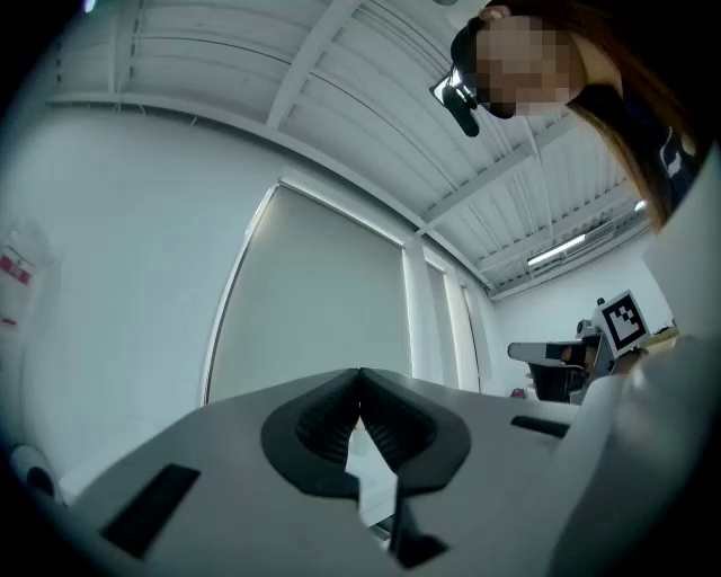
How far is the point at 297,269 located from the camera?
120.2 centimetres

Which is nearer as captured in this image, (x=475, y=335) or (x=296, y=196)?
(x=296, y=196)

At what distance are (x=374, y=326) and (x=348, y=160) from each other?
1665 millimetres

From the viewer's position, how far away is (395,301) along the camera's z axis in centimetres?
176.2

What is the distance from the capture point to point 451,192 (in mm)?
1804

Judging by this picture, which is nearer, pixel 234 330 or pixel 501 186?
pixel 234 330

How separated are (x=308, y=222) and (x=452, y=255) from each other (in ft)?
8.391

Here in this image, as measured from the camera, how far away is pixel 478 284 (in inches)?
136.02

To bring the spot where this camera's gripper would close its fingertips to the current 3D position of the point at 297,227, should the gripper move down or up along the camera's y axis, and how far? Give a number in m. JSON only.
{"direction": "up", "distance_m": 0.556}

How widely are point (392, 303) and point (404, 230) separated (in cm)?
97.9

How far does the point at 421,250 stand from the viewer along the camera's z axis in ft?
7.103

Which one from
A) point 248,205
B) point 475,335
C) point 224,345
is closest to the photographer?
point 224,345

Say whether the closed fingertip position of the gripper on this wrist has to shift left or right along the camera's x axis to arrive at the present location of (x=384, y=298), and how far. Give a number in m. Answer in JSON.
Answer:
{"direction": "right", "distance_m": 0.229}

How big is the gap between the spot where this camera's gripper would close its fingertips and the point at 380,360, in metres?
1.388

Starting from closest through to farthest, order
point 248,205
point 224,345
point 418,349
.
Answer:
point 224,345 → point 248,205 → point 418,349

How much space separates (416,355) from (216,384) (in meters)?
1.615

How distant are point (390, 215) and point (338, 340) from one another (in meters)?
1.558

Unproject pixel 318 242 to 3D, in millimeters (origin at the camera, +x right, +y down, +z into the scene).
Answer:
(-365, -380, 1407)

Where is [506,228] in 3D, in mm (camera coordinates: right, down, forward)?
(2392, -971, 2213)

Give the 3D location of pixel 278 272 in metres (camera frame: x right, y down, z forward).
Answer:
(-0.566, -0.103, 1.105)

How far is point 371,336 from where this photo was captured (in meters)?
1.401

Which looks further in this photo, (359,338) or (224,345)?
(359,338)

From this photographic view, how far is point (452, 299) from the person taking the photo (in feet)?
8.288

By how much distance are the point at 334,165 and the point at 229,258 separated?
4.067 ft

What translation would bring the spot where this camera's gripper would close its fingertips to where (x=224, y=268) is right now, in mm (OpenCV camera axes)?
(-719, -149, 639)

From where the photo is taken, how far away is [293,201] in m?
1.391

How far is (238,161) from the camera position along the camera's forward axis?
97.2cm
